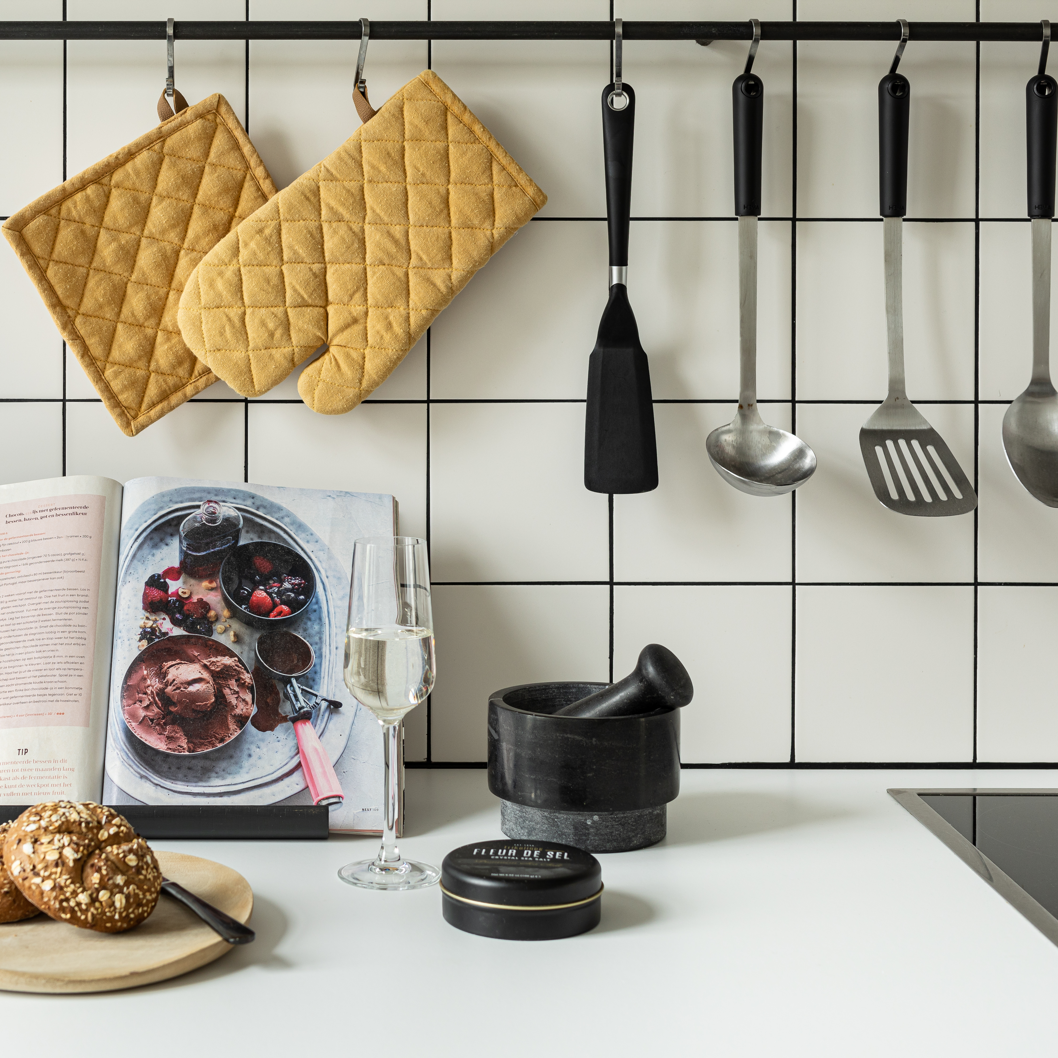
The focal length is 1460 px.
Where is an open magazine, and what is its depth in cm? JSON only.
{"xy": [101, 652], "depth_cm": 111.7}
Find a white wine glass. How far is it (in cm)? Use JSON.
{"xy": [390, 676], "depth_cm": 93.6}
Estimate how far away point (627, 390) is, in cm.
116.0
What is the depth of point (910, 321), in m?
1.208
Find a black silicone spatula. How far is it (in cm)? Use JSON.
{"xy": [618, 333], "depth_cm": 117.0}
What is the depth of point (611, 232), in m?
1.168
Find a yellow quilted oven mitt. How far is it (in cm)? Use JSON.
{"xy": [358, 251], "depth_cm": 117.3}
